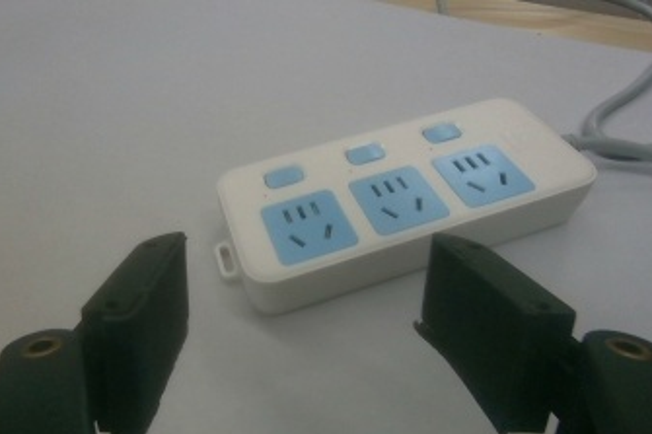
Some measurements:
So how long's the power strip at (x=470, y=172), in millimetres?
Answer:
178 mm
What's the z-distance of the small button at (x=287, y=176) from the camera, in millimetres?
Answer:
203 mm
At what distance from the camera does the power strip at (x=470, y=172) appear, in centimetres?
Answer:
19.4 cm
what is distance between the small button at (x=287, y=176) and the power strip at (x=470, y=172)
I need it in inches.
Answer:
3.3 in
